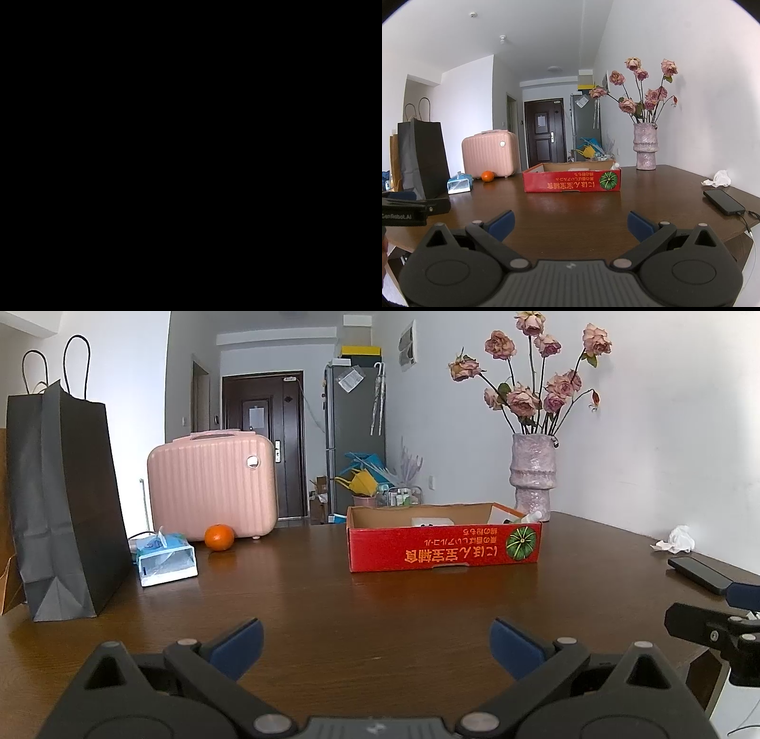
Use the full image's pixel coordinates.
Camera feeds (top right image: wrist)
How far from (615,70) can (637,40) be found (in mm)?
804

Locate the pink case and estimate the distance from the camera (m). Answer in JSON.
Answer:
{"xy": [489, 154], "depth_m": 0.825}

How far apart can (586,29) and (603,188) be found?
104.81 inches

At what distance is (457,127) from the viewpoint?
2791 millimetres

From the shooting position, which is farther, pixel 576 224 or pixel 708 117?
pixel 708 117

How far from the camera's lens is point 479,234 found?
72 mm

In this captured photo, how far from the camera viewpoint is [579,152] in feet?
10.57

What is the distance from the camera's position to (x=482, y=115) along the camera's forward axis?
2786 millimetres

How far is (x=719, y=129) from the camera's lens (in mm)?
489

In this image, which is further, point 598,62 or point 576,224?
point 598,62

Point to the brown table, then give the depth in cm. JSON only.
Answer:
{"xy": [571, 207], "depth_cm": 44.1}

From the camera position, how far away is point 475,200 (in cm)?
52.6

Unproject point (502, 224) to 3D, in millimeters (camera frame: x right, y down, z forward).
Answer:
(-47, 35, 107)

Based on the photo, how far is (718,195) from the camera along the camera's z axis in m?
0.36

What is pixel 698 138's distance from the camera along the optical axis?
2.106 feet

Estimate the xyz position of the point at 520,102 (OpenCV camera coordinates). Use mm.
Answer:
(-1468, -1900, 4518)

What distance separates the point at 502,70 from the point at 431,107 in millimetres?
1770

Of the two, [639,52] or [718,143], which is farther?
[639,52]

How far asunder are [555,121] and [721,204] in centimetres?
501.5
